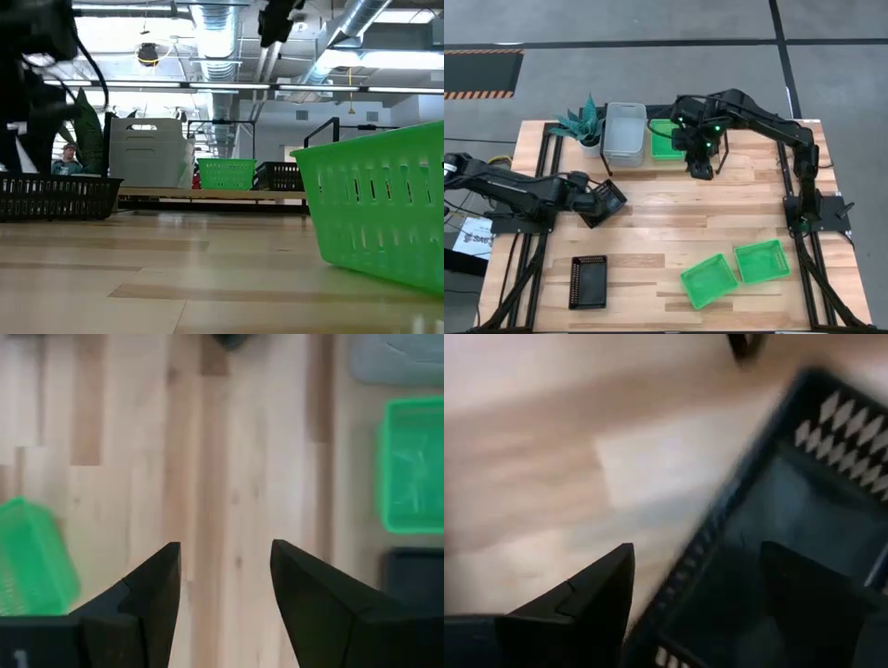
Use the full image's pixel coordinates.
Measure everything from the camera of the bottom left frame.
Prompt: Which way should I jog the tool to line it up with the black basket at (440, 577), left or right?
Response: right

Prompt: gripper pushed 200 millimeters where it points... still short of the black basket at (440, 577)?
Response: no

